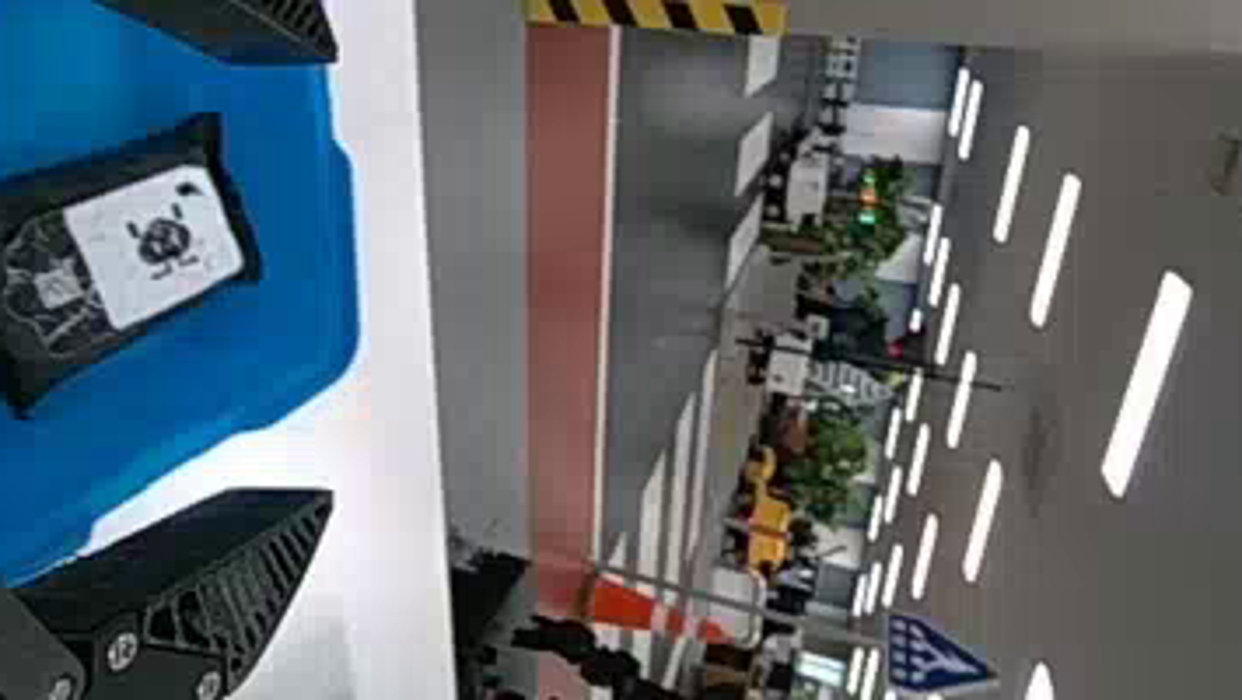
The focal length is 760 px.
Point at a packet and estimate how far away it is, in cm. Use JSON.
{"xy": [120, 257], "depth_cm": 31.7}
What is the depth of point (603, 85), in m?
3.33
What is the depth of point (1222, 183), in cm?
352.9
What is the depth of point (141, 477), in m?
0.30
